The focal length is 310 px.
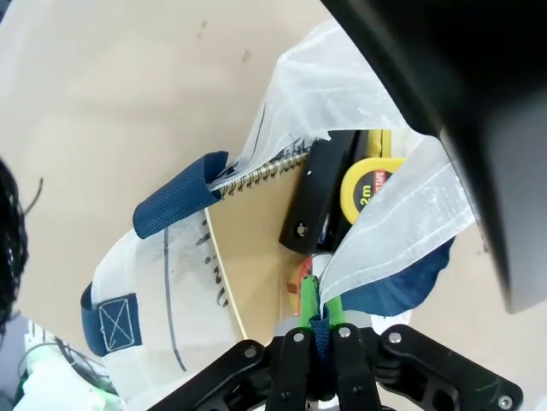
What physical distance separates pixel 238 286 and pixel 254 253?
2.7cm

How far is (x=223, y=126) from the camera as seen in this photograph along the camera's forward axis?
28.8cm

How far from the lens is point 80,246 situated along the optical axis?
305mm

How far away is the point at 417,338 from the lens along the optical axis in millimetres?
90

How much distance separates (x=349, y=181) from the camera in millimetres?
231

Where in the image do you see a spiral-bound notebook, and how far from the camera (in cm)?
(255, 249), 22.7 cm

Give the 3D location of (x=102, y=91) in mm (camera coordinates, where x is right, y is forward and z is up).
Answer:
(-179, 270, 125)

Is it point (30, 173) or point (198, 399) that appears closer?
point (198, 399)

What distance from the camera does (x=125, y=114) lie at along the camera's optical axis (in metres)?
0.278

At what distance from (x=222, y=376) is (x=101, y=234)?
0.281 meters

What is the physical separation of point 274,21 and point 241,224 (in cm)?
20.3

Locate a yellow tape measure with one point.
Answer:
(369, 190)

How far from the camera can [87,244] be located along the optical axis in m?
0.305

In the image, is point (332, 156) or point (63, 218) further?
point (63, 218)

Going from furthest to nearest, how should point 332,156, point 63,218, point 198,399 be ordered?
point 63,218 → point 332,156 → point 198,399

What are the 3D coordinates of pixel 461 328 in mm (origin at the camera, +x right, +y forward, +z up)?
(267, 362, -166)

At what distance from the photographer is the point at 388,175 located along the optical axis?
227 millimetres

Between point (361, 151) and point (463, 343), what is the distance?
0.347 m

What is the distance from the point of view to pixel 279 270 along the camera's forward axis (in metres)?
0.248
